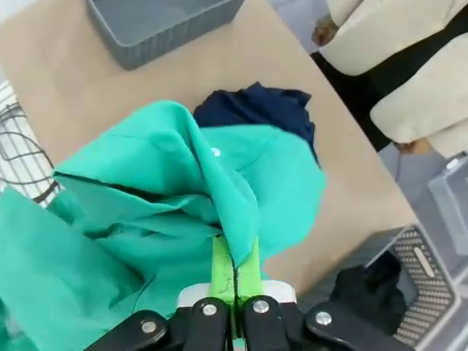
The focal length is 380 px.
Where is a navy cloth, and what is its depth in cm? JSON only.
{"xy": [279, 107], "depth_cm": 66.1}
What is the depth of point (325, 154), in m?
0.807
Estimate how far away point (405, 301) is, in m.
0.740
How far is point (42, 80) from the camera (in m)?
0.670
